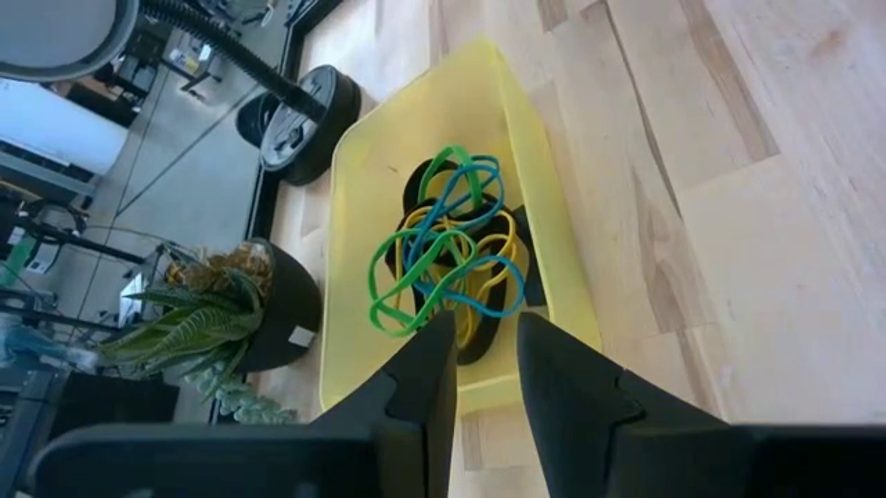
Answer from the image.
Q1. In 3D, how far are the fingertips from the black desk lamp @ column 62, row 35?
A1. About 34.4 centimeters from the black desk lamp @ column 62, row 35.

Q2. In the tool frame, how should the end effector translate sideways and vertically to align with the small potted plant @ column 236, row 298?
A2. The in-plane displacement from the gripper axis to the small potted plant @ column 236, row 298 amounts to 14.6 centimeters to the left and 7.0 centimeters down.

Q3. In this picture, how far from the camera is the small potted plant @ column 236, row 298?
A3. Roughly 28.7 centimeters from the viewpoint.

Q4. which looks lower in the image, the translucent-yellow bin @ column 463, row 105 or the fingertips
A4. In the image, the fingertips appear lower than the translucent-yellow bin @ column 463, row 105.

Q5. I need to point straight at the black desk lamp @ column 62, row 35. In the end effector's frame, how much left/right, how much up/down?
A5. To line the gripper up with the black desk lamp @ column 62, row 35 in its own frame, it should move 25.4 centimeters to the left and 8.9 centimeters up.

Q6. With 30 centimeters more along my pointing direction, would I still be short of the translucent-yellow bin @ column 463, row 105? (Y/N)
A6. N.

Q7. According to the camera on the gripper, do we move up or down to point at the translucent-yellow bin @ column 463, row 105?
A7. In the picture, up.

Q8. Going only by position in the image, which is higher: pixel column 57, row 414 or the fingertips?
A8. In the image, the fingertips appear higher than pixel column 57, row 414.

